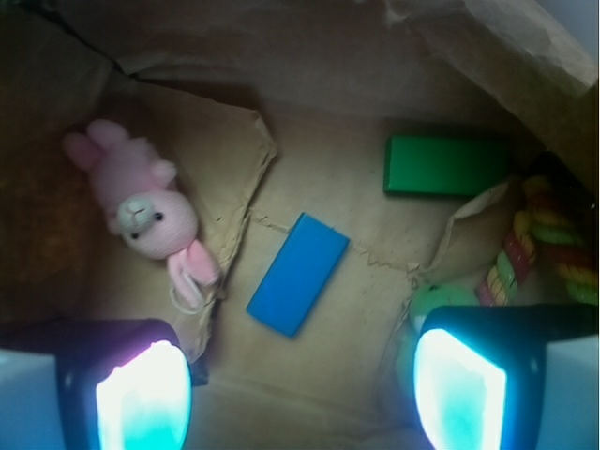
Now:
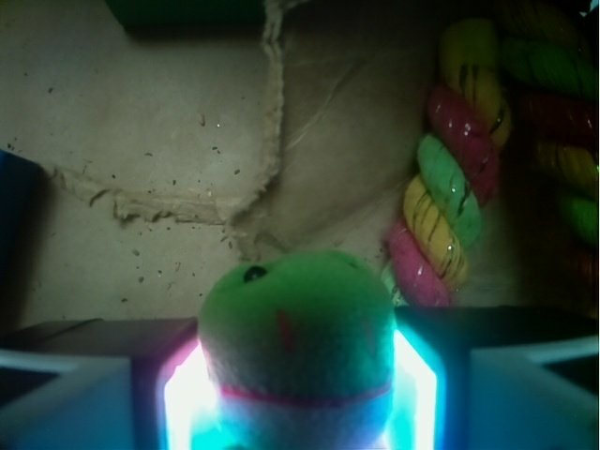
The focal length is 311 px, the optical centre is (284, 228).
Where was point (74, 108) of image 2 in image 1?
[355, 218]
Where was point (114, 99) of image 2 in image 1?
[369, 218]
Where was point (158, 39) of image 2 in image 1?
[388, 199]
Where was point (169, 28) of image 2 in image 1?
[393, 195]
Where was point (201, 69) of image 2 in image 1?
[401, 212]
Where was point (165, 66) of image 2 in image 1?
[389, 209]
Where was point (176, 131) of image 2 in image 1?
[388, 233]
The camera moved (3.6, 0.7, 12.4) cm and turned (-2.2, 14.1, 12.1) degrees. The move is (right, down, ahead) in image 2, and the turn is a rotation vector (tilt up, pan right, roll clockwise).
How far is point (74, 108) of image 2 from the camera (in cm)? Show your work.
Match in image 1: (355, 218)
Lens distortion: too large to triangulate
Depth by eye ~ 5.9 cm
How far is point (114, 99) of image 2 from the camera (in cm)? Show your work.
Match in image 1: (369, 218)
Lens distortion: too large to triangulate
Depth by eye ~ 6.0 cm
